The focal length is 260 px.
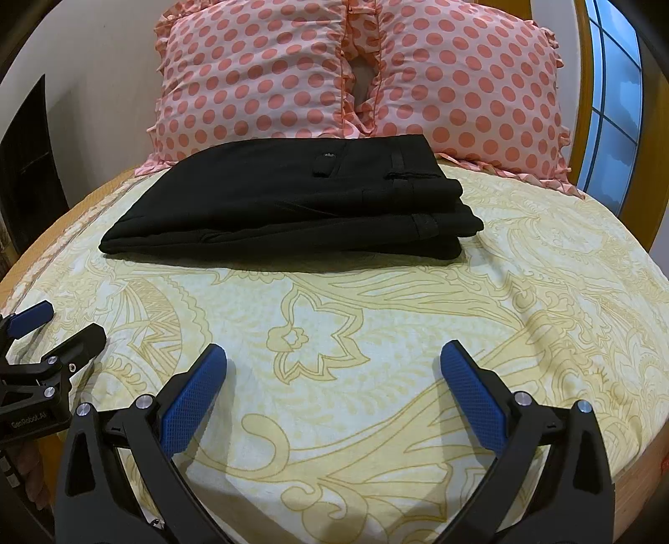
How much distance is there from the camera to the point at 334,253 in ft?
0.576

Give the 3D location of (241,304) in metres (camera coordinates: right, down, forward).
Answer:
(-0.053, 0.018, 0.141)

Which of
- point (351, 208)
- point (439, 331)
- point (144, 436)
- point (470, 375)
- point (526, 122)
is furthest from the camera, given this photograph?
point (526, 122)

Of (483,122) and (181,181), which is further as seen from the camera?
(483,122)

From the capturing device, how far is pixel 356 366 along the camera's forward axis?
0.365ft

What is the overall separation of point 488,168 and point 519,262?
0.275 m

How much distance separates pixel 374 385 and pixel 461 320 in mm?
62

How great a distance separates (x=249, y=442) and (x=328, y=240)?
0.379 ft

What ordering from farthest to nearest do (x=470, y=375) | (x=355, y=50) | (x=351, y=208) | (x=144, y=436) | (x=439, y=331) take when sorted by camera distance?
(x=355, y=50), (x=351, y=208), (x=439, y=331), (x=470, y=375), (x=144, y=436)

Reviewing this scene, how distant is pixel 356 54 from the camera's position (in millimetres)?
382

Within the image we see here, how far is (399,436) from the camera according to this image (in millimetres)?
85

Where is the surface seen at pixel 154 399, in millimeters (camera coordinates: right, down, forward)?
(-59, 42, 62)

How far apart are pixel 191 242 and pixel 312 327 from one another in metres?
0.105

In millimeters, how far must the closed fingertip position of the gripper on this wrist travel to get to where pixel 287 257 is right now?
72

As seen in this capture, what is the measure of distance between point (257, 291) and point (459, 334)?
116mm

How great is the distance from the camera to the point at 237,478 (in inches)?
2.76

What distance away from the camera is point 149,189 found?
24.0 centimetres

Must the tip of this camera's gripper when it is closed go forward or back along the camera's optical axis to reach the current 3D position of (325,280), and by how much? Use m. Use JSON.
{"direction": "forward", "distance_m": 0.026}

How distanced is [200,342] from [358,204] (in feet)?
0.393

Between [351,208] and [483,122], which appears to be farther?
[483,122]

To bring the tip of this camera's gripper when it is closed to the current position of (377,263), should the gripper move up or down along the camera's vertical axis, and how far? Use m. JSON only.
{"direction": "up", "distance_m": 0.042}

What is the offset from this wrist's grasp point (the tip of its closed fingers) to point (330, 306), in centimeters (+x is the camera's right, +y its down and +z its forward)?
(-0.3, -1.8, 1.1)

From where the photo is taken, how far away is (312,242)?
0.506 feet

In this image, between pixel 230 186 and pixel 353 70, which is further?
pixel 353 70

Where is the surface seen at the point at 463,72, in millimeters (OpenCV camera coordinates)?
(209, -321, 282)

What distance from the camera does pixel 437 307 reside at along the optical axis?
0.137 meters

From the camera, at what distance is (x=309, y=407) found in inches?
3.80
